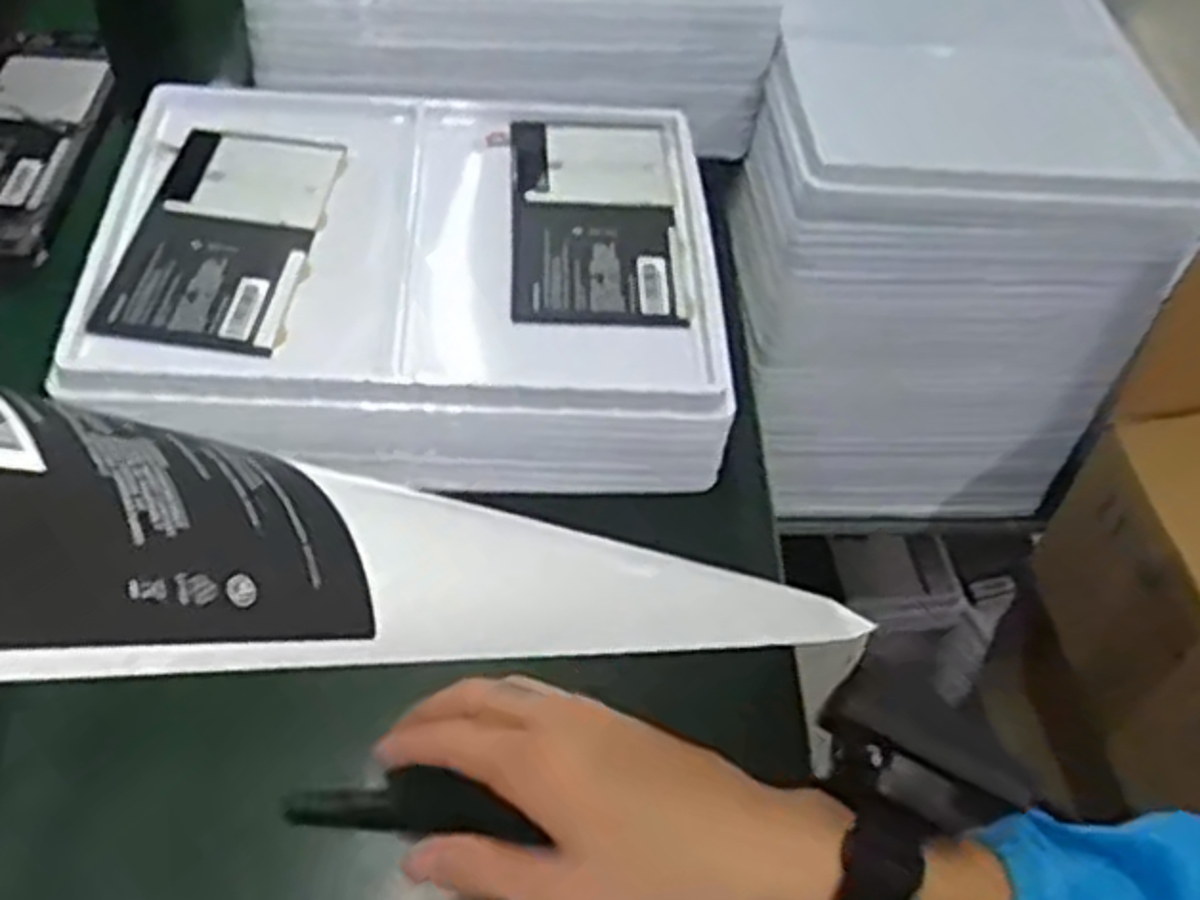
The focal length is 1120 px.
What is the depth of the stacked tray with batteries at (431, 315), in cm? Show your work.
Opposite edges: (55, 345), (733, 380)
Real size ~ 37.6 cm
Apparent size = sqrt((733 - 55)**2 + (380 - 345)**2) = 679 px
Depth = focal length * real size / apparent size = 1120 * 37.6 / 679 = 62.0 cm
